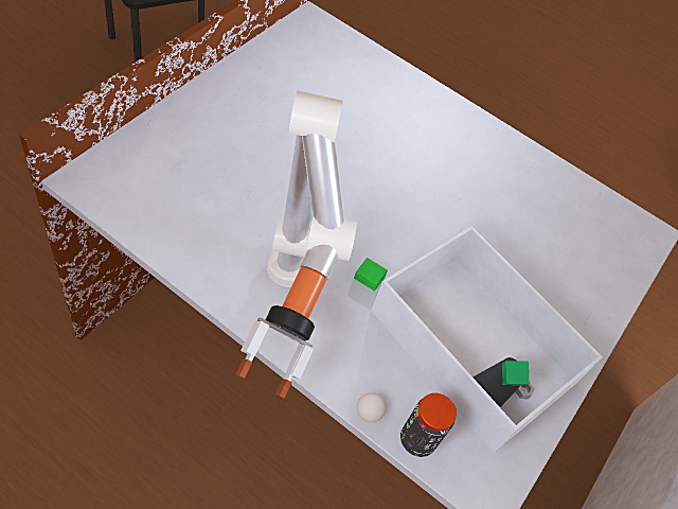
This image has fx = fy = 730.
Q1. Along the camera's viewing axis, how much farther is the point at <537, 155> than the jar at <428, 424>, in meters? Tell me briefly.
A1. 0.63 m behind.

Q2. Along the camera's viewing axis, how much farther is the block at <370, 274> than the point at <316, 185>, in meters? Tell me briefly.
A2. 0.39 m behind.

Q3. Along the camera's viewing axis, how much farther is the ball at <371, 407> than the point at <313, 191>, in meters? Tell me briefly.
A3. 0.18 m behind.

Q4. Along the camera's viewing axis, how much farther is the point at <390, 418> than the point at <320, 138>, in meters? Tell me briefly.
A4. 0.27 m behind.

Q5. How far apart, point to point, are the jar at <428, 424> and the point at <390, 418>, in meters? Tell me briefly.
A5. It's about 0.16 m.

